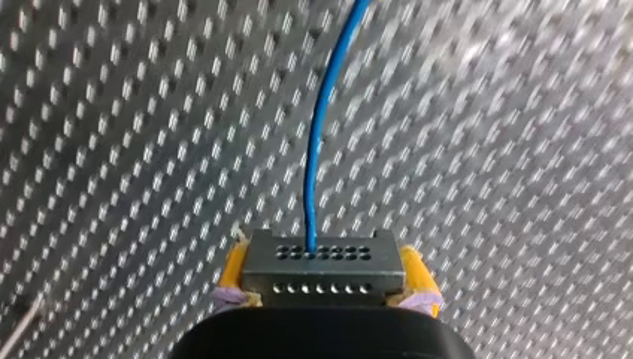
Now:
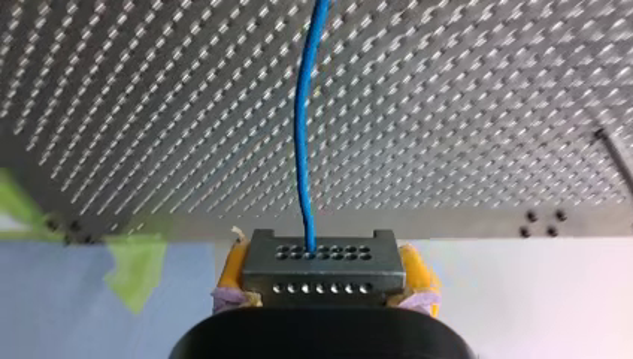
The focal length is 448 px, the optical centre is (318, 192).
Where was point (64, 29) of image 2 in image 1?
out of view
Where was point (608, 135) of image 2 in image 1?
out of view
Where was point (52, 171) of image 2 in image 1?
out of view
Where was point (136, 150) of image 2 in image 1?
out of view
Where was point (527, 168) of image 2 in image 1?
out of view
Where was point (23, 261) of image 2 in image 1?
out of view
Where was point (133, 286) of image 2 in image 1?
out of view
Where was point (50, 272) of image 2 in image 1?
out of view
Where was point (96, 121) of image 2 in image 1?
out of view
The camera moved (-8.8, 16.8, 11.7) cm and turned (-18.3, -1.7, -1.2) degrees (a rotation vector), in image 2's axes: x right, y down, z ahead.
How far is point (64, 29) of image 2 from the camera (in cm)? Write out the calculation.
In image 1: out of view, so can't triangulate
Depth ≈ 32.2 cm
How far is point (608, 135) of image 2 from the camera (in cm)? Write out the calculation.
In image 1: out of view, so can't triangulate
Depth ≈ 38.0 cm
